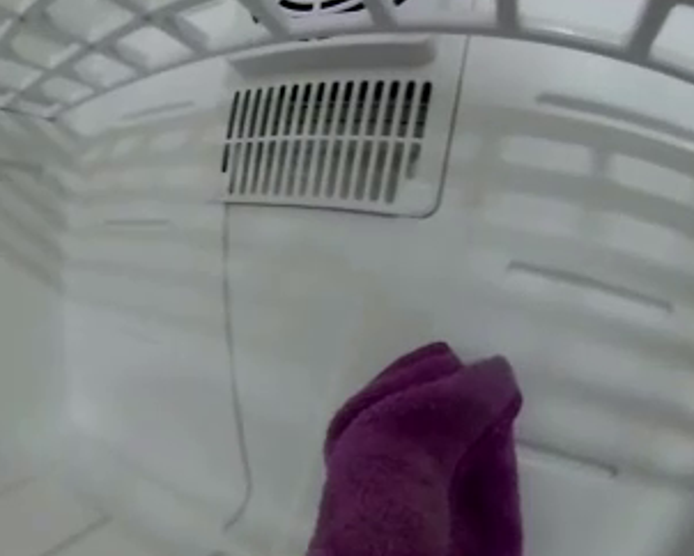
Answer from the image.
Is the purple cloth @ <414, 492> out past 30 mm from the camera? Yes.
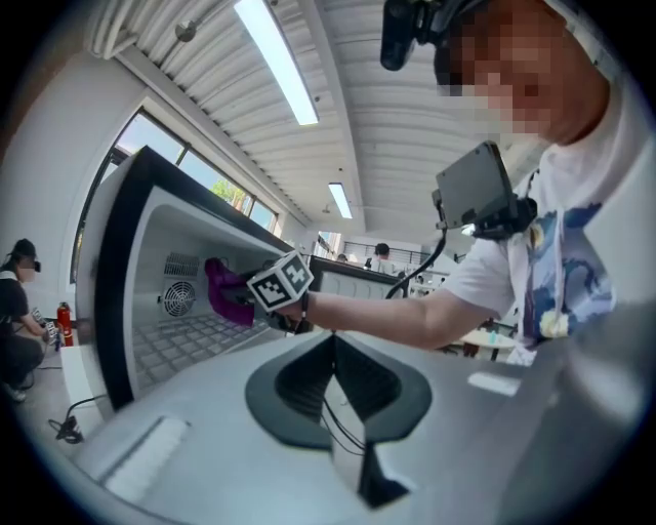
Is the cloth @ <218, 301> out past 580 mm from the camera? No.
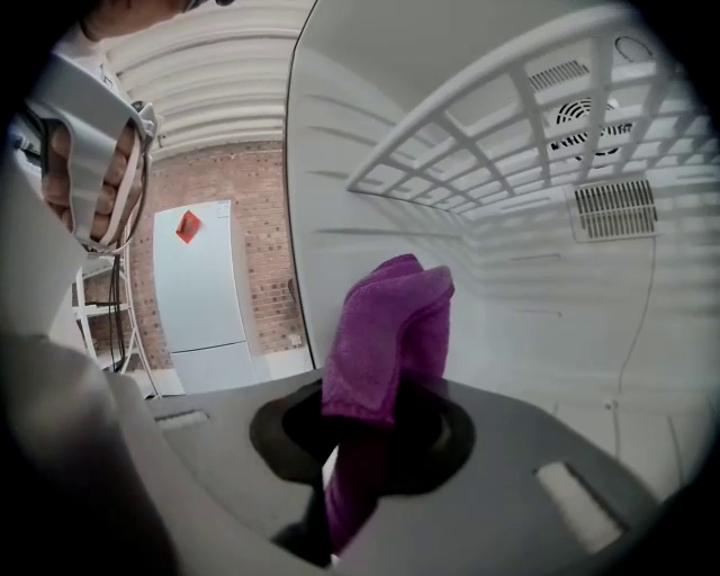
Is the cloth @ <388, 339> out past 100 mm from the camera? No.
